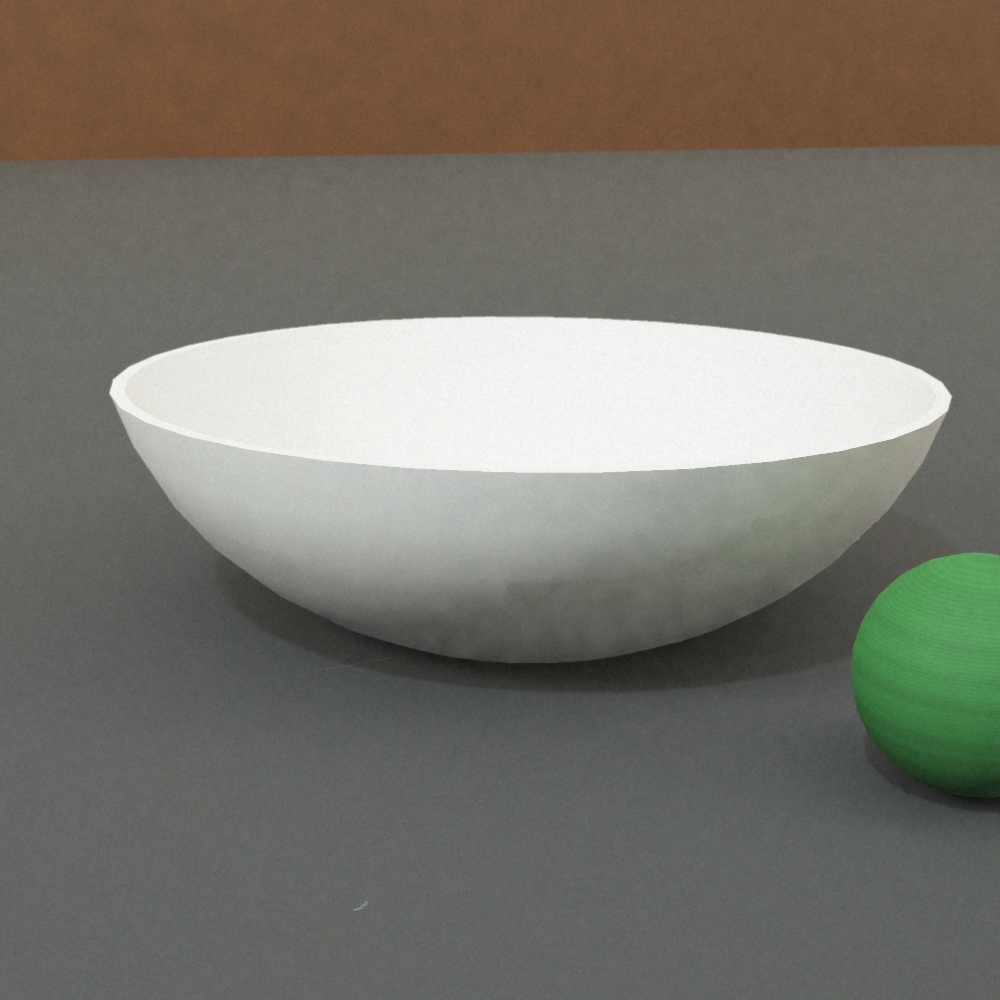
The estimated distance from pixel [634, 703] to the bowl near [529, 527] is 5.5 cm.
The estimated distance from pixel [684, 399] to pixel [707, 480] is 15.5 cm.
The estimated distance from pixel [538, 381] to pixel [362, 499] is 16.9 cm.
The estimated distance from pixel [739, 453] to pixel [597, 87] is 297.5 cm.
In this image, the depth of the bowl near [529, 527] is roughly 25.9 cm.
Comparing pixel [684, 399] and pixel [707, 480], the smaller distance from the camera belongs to pixel [707, 480].
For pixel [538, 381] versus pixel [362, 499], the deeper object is pixel [538, 381].
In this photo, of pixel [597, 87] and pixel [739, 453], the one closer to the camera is pixel [739, 453].
